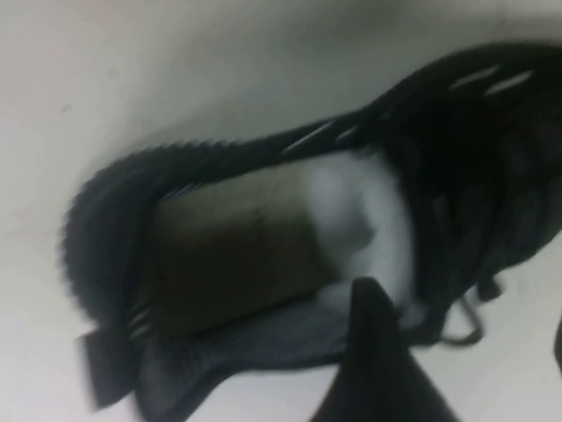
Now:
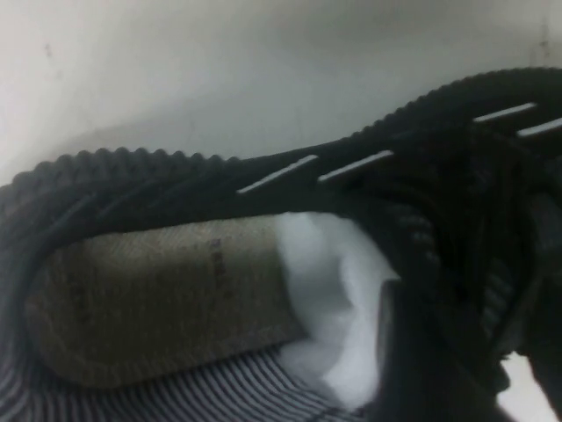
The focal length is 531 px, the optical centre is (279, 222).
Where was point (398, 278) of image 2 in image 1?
[409, 196]
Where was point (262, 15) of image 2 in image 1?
[278, 31]
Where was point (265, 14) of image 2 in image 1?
[279, 30]
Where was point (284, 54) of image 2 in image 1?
[298, 59]
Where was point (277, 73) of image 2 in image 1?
[293, 75]
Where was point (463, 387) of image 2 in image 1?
on the gripper
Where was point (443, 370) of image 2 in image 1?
on the gripper
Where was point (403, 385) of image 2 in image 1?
on the gripper
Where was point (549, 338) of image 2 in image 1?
on the gripper
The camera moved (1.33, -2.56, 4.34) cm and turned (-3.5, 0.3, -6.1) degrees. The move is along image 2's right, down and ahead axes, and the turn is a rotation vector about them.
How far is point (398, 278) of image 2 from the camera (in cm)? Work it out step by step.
Same point in image 1: (409, 196)
Lens distortion: small
With the camera's turn undone = (409, 196) rotated by (3.5, -0.3, 6.1) degrees = (410, 177)
Shift in y = 177 - 278 = -101 px
Pixels from centre = 177 - 222 = -45 px
Depth = (focal length * move down - pixels from centre * move ahead) / shift = (531 * (-2.56) - (-45) * 4.34) / (-101) = (-1359.36 - (-195.3)) / (-101) = -1164.06 / (-101) = 11.5 cm
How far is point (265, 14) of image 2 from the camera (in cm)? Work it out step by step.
Same point in image 1: (279, 30)
Lens distortion: small
With the camera's turn undone = (279, 30) rotated by (3.5, -0.3, 6.1) degrees = (299, -6)
Shift in x = 299 - 265 = 34 px
Pixels from centre = 299 - 279 = 20 px
Depth = (focal length * move right - pixels from centre * move ahead) / shift = (531 * 1.33 - 20 * 4.34) / 34 = (706.23 - 86.8) / 34 = 619.43 / 34 = 18.2 cm
